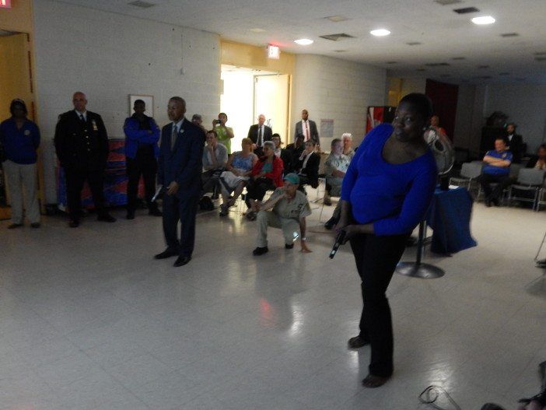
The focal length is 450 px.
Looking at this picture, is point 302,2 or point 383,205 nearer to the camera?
point 383,205

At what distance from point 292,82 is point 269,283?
24.3 ft

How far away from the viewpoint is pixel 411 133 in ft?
6.80

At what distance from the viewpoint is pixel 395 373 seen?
8.25 feet

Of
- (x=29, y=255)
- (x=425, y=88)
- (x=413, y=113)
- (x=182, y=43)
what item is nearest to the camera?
(x=413, y=113)

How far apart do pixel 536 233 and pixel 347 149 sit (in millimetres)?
2816

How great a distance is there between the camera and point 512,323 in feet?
10.6

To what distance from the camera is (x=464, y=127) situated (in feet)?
55.5

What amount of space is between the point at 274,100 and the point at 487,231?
6.03 meters

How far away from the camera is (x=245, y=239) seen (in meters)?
5.21

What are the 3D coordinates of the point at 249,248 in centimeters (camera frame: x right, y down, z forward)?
(-26, 47, 485)

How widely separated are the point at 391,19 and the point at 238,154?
9.89 ft

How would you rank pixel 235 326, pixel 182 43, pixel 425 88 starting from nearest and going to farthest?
pixel 235 326 < pixel 182 43 < pixel 425 88

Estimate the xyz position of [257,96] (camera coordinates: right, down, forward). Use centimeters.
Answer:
(-37, -264, 1080)

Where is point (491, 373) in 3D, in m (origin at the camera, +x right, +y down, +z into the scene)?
(1.25, 0.96, 2.54)

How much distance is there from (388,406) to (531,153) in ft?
51.9

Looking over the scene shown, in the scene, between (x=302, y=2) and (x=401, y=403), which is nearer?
(x=401, y=403)

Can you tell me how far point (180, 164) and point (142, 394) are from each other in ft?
7.30

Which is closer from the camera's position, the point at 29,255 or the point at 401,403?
the point at 401,403

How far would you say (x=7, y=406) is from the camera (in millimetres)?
2127

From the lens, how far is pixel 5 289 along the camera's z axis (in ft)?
11.6

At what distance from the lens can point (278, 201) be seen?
4637 mm

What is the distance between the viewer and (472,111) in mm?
16938
